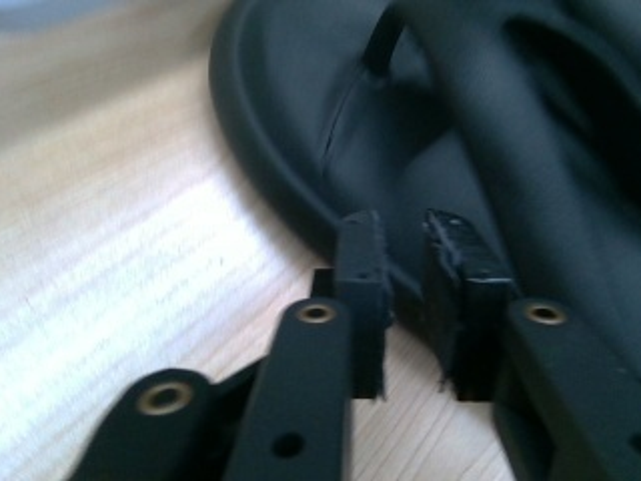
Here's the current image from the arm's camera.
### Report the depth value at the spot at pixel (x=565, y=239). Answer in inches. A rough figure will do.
Approx. 4 inches

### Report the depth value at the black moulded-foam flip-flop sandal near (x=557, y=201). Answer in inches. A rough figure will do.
Approx. 4 inches

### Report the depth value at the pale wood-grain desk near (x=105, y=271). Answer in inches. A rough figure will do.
Approx. 5 inches

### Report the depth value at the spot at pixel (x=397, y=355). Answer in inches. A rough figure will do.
Approx. 6 inches

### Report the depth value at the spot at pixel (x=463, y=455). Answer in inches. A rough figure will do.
Approx. 6 inches

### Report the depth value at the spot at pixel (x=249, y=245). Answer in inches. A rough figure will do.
Approx. 6 inches

